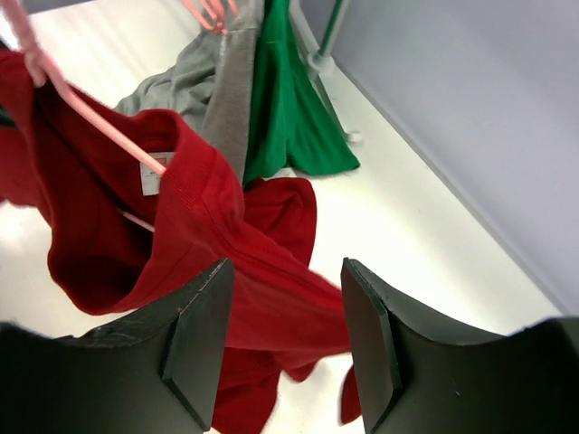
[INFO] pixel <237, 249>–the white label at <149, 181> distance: 2.4 in.
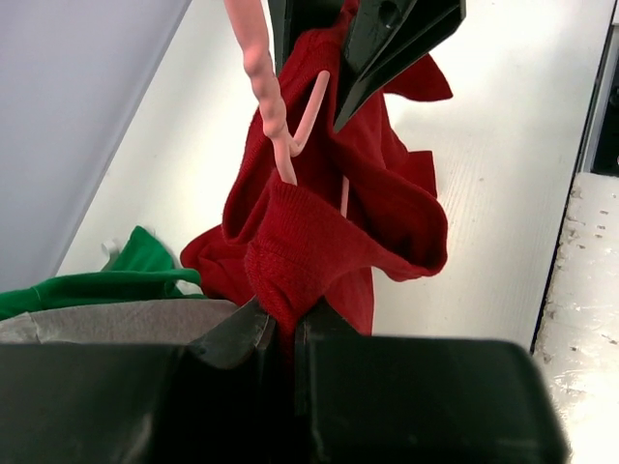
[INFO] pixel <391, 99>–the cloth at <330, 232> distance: 18.9 in.
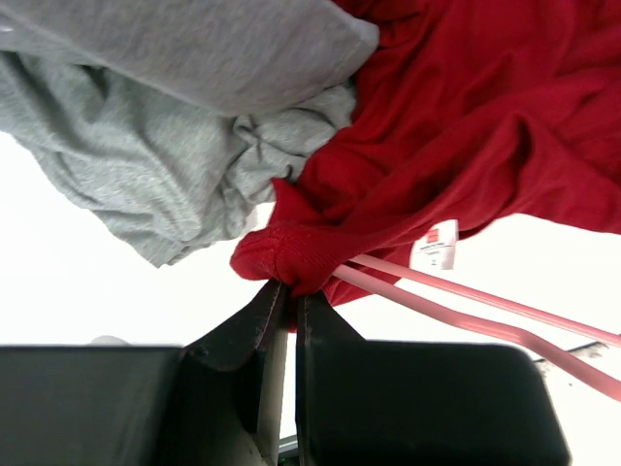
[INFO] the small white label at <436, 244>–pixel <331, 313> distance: 4.0 in.
